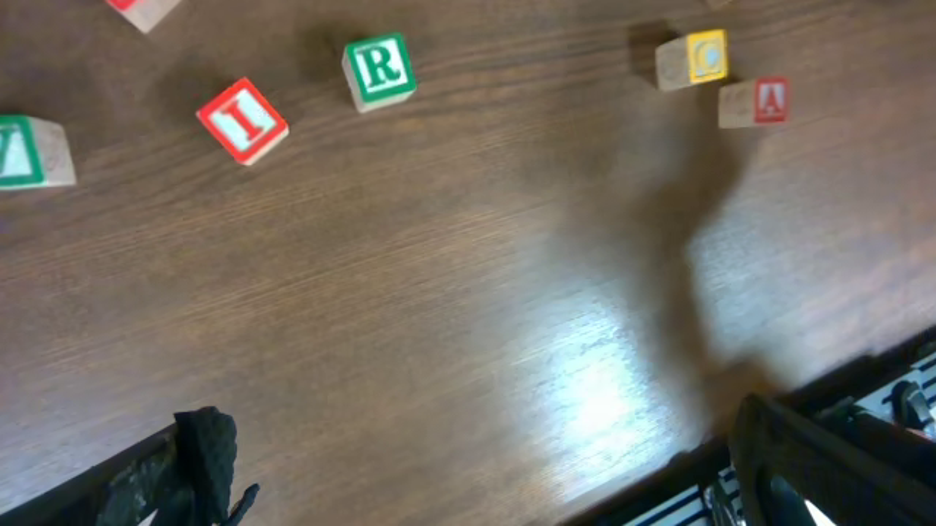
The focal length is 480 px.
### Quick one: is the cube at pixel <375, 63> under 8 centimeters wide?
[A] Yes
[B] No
[A]

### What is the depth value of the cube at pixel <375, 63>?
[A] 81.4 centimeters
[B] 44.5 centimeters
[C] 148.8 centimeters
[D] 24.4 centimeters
[D]

